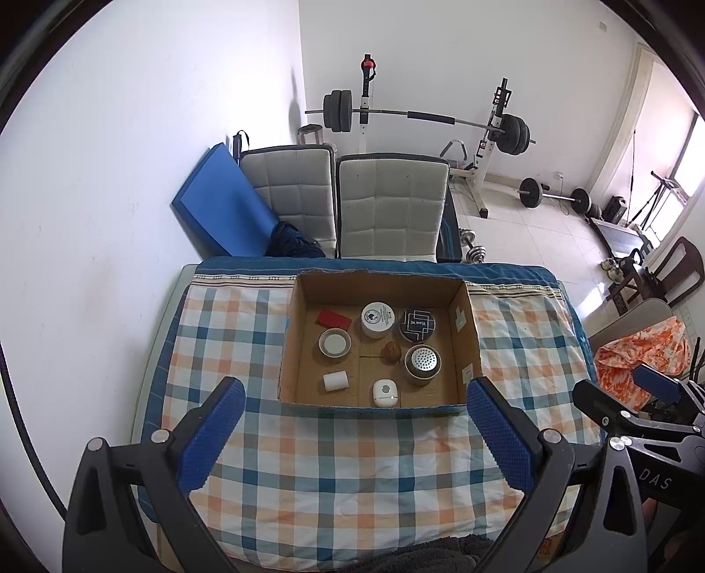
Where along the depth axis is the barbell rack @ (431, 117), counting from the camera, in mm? The barbell rack @ (431, 117) sits about 1494 millimeters away.
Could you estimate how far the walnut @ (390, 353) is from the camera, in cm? The depth is 52 centimeters.
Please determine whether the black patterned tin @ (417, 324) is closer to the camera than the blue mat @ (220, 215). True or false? true
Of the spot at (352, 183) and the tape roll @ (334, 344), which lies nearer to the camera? The tape roll @ (334, 344) is closer to the camera.
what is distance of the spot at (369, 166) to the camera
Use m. Its depth is about 0.81 meters.
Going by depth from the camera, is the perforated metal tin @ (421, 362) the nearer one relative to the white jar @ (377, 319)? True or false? true
